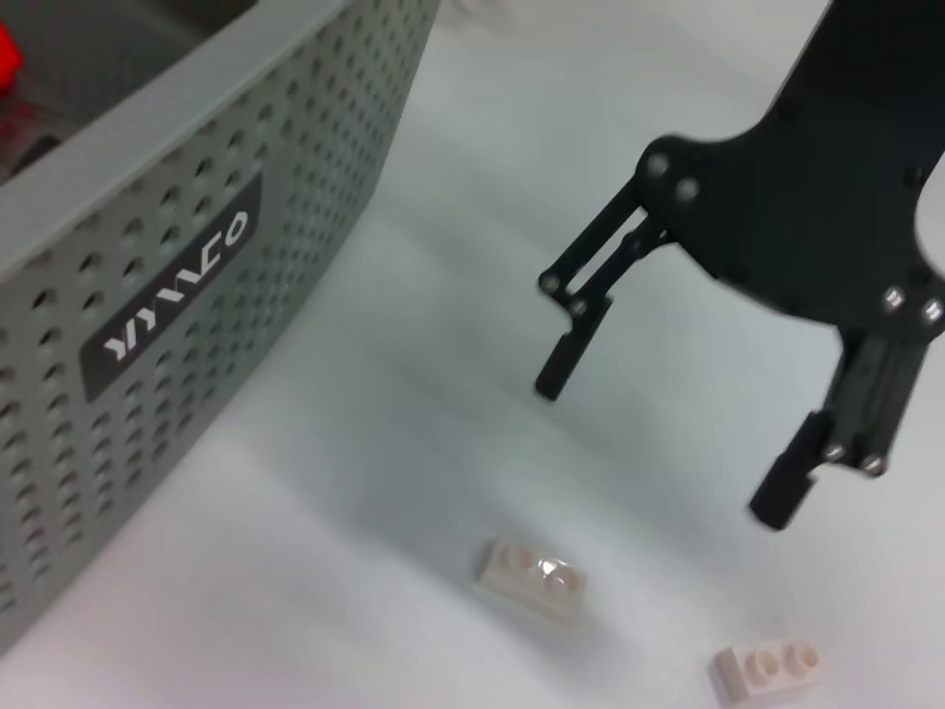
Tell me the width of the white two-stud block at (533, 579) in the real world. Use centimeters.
~1.7 cm.
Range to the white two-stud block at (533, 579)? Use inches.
~10.9 in.
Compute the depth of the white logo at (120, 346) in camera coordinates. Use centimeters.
~17.4 cm.
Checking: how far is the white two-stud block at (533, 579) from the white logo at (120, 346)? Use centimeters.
~15.1 cm.
